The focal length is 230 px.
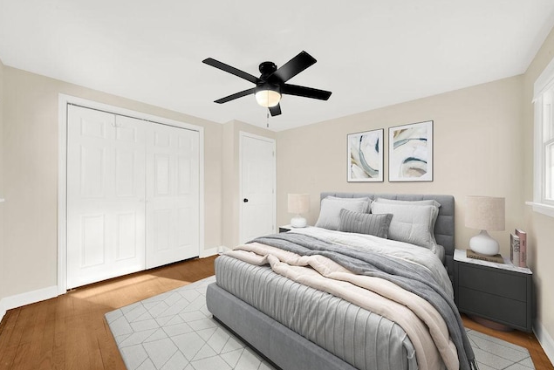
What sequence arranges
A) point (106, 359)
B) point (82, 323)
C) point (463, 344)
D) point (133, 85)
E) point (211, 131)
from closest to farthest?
point (463, 344), point (106, 359), point (82, 323), point (133, 85), point (211, 131)

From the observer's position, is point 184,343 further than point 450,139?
No

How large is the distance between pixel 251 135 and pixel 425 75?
9.16 feet

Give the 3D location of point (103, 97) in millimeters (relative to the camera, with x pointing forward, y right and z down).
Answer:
(2918, -2211, -1116)

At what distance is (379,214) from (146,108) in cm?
349

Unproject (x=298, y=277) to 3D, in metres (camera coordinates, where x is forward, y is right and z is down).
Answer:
(1.55, 0.15, 0.63)

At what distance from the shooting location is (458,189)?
2742 millimetres

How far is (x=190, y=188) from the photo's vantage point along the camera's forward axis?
3.83 meters

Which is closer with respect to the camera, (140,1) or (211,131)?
(140,1)

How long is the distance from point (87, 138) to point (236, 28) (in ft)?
7.82

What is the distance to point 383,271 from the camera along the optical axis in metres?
1.58

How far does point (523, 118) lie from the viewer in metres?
2.37

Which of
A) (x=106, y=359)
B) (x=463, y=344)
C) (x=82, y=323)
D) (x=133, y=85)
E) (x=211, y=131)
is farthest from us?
(x=211, y=131)

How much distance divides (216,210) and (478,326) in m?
3.72

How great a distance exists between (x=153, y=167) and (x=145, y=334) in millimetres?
2223

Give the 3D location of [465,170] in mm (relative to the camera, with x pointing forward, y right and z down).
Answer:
(2702, 2218, -169)

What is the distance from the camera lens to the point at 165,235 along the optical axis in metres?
3.54

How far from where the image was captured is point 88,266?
9.30 feet

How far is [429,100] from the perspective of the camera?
2.95 metres

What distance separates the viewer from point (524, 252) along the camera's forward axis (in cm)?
206

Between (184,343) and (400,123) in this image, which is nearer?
(184,343)

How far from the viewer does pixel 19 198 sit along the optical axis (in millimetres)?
2370

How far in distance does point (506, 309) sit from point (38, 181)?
4.74 m
